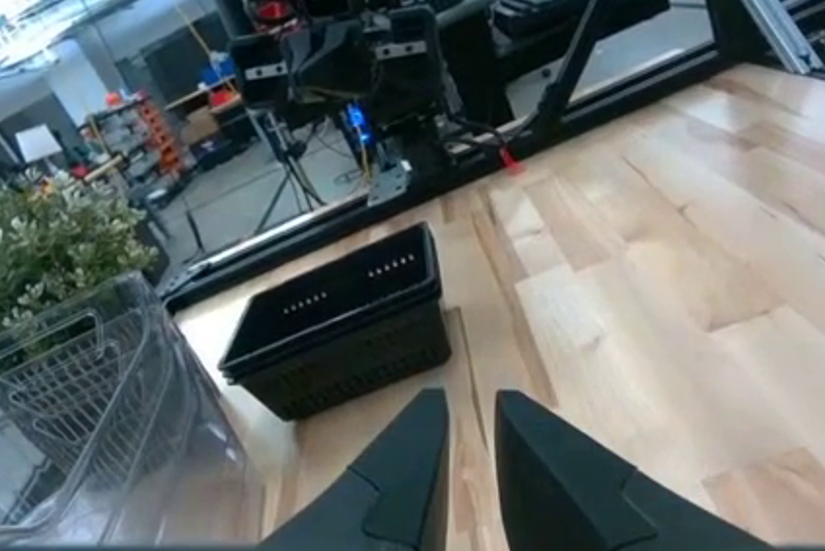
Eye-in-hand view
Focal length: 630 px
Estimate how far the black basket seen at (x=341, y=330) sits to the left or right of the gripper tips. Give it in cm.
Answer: left by 5.8
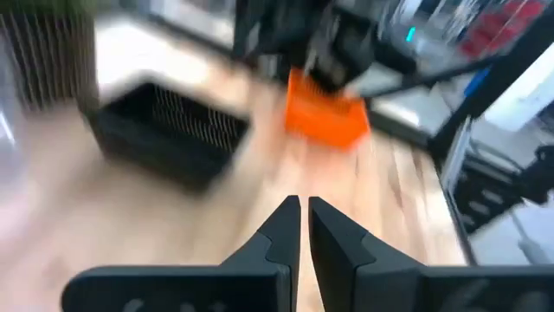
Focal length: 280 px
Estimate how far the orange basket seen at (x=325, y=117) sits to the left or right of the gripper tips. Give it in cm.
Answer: right by 6.5
